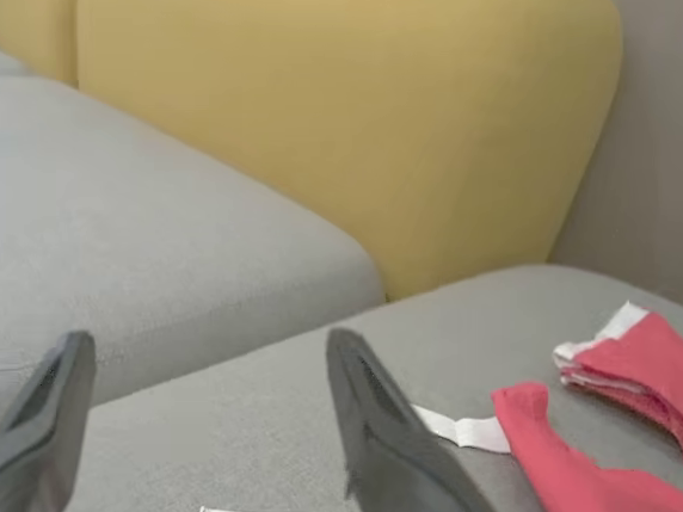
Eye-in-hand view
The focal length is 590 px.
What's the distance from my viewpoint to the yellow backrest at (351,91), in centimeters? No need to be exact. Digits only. 82
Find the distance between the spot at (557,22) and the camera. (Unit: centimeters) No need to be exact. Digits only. 73
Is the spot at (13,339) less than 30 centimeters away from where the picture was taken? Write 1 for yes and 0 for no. 0
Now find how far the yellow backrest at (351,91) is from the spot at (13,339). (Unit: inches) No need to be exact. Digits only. 22
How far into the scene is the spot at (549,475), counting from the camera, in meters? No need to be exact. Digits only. 0.34
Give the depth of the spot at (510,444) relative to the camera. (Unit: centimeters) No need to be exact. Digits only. 37
